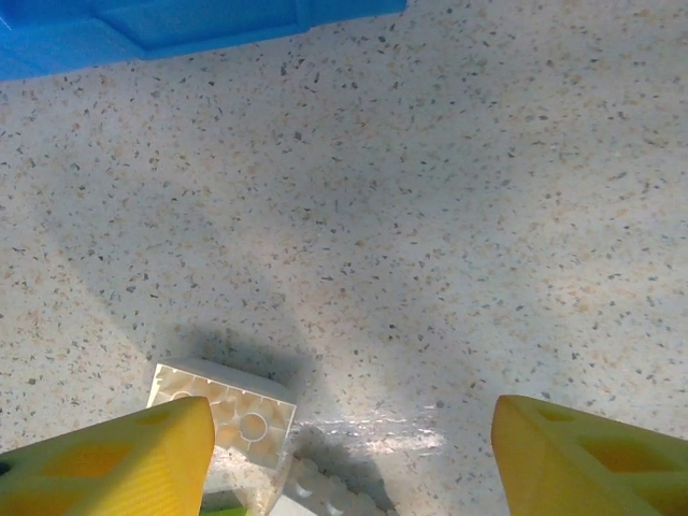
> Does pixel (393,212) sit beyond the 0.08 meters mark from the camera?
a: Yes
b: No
a
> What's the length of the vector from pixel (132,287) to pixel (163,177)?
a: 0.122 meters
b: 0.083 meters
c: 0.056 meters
c
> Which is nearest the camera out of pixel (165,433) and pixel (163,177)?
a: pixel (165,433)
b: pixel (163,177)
a
